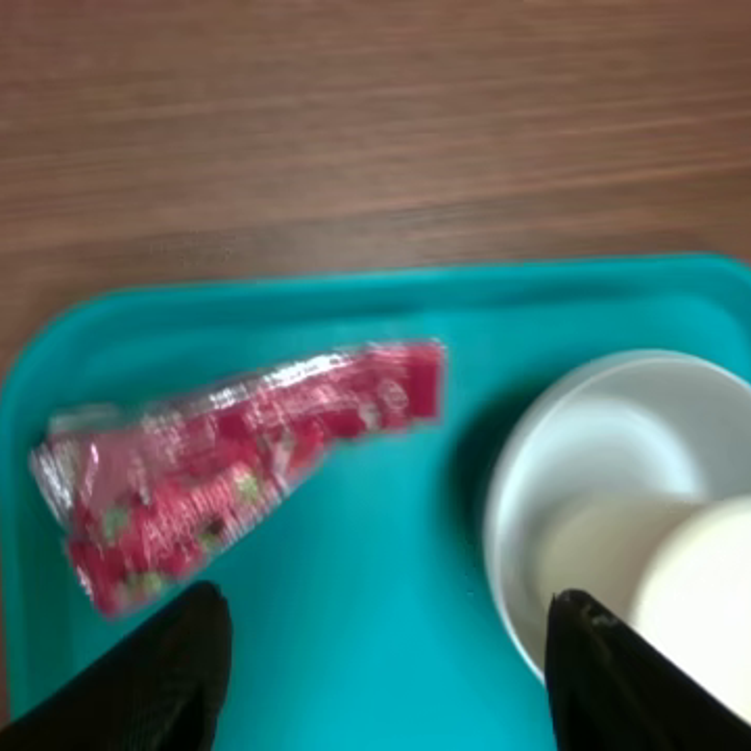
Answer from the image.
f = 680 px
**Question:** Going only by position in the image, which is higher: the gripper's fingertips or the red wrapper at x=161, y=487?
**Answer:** The red wrapper at x=161, y=487 is higher in the image.

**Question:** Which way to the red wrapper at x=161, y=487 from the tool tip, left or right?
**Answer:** That's left.

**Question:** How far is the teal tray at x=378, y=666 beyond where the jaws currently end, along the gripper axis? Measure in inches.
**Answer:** 4.0 in more.

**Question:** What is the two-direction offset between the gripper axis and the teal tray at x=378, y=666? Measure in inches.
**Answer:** The in-plane displacement from the gripper axis to the teal tray at x=378, y=666 amounts to 0.2 in to the left and 5.0 in down.

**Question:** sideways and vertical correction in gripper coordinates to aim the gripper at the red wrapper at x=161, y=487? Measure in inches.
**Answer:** Go 2.9 in to the left and 2.2 in down.

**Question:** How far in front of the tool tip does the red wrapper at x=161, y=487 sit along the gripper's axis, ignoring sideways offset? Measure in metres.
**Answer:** Around 0.108 m to go.

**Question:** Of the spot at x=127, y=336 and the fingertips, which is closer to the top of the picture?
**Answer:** The spot at x=127, y=336 is nearer the top of the picture than the fingertips.

